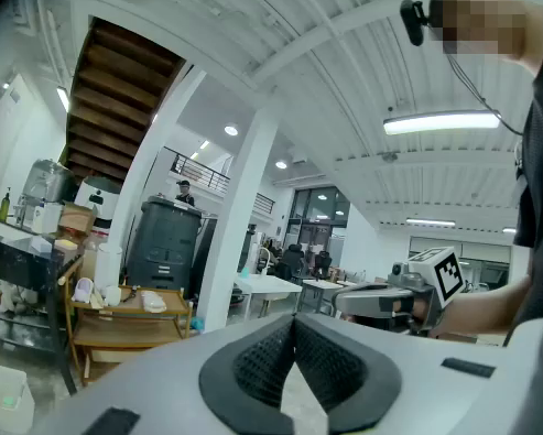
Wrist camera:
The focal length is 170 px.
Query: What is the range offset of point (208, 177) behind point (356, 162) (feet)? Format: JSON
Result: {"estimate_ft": 11.9}
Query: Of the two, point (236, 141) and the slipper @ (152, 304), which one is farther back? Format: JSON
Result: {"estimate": "point (236, 141)"}
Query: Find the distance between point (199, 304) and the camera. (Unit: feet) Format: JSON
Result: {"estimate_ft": 4.6}
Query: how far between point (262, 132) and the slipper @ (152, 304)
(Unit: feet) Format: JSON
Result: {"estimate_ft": 5.6}
